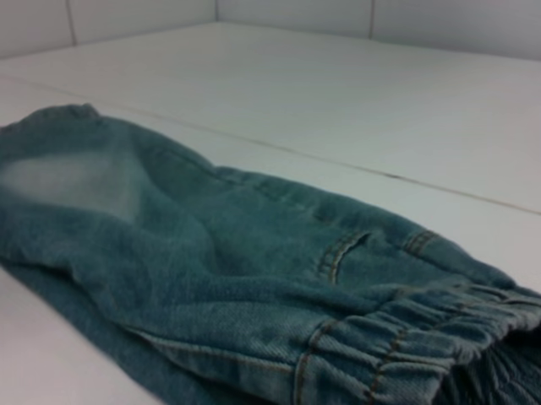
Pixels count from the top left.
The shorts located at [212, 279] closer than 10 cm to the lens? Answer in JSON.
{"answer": false}
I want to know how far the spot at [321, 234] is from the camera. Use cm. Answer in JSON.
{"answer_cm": 30.5}
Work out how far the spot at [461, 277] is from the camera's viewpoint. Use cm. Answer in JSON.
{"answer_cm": 25.8}
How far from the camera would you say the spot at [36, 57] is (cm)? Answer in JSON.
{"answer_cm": 83.4}
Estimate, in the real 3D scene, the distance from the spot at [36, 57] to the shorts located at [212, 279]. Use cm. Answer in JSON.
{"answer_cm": 74.5}
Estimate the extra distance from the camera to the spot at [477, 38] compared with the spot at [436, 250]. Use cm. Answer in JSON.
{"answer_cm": 61.1}
